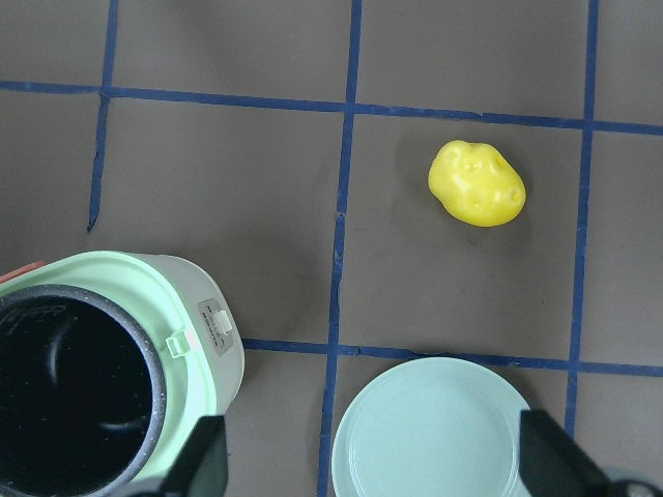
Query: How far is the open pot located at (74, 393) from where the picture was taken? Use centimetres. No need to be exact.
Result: 41 cm
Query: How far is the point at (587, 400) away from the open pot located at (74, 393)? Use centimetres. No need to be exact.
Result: 48 cm
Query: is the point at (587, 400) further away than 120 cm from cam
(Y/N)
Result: N
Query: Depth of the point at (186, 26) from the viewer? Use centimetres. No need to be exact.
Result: 48 cm
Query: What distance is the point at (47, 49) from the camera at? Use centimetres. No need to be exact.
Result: 48 cm
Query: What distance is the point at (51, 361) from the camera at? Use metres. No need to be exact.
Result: 0.40 m
